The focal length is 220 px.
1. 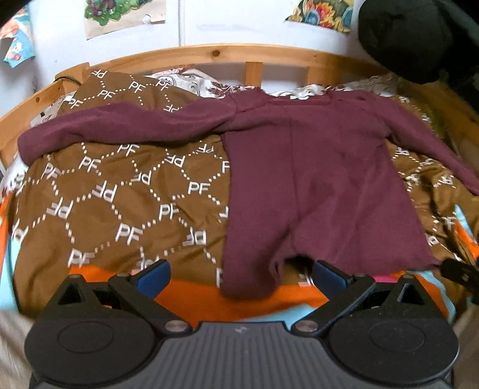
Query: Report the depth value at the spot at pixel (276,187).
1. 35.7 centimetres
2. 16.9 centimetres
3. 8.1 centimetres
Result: 1
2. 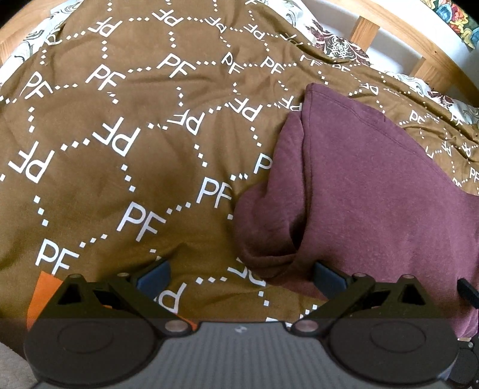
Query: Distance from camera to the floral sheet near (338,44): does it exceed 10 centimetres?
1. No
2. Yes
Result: 2
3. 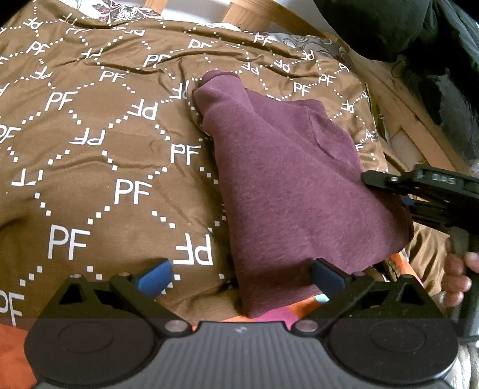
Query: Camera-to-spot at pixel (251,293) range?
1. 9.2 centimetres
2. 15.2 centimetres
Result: 2
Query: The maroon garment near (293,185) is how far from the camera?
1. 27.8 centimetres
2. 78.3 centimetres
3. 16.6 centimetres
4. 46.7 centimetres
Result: 3
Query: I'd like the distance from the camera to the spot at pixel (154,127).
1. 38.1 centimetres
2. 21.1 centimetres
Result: 2
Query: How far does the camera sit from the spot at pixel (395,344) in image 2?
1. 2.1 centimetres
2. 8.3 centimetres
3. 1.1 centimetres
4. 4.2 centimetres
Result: 4
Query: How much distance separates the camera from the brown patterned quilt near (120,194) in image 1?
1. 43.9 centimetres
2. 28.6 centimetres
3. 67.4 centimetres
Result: 2
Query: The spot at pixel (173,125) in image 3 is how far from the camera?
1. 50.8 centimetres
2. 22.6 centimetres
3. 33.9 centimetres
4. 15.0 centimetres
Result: 2
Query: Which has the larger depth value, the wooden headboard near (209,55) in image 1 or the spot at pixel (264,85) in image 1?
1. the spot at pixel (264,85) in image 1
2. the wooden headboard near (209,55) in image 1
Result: 1
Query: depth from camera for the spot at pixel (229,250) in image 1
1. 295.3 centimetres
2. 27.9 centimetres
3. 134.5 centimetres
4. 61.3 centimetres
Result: 2
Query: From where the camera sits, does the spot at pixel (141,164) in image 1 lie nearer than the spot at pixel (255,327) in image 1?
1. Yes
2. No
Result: 2
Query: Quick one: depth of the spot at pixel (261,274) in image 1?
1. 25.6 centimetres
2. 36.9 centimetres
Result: 1
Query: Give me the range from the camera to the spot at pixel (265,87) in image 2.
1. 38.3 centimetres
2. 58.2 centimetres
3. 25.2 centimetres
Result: 3
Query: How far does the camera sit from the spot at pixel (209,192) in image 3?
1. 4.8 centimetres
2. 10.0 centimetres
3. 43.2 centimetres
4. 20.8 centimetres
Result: 4
